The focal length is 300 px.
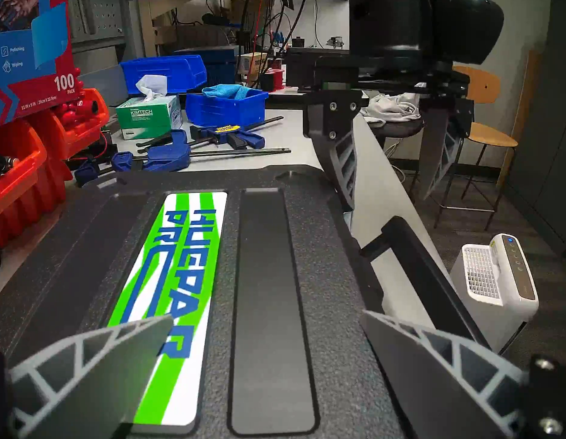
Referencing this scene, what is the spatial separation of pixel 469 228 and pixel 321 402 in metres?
2.242

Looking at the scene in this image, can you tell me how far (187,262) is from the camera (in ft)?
0.471

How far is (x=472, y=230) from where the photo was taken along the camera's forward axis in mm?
1931

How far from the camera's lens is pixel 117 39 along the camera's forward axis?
67.3 centimetres

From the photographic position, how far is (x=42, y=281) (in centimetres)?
12.8

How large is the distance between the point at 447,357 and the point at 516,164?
2.947m

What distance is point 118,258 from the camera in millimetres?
145

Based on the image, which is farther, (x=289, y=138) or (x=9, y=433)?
(x=289, y=138)

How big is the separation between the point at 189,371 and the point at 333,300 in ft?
0.214

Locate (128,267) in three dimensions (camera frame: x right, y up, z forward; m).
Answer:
(-0.078, -0.023, 0.140)

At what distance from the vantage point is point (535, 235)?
6.270 feet

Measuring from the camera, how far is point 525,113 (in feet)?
7.138

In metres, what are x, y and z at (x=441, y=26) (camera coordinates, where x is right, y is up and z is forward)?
(0.095, 0.116, 0.162)

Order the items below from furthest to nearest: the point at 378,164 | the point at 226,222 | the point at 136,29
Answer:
the point at 136,29 → the point at 378,164 → the point at 226,222

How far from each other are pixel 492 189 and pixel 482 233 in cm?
80.9

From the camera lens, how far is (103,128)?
53.8 centimetres

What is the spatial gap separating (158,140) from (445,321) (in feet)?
1.991

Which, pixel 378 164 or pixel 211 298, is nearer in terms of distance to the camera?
pixel 211 298

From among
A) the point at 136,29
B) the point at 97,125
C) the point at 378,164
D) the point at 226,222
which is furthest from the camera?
the point at 136,29

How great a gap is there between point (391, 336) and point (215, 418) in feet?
0.208

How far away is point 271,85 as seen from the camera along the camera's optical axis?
3.446ft

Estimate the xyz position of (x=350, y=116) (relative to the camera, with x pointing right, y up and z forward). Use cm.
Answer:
(4.5, 6.8, 19.7)

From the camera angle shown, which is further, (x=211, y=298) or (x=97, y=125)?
(x=97, y=125)
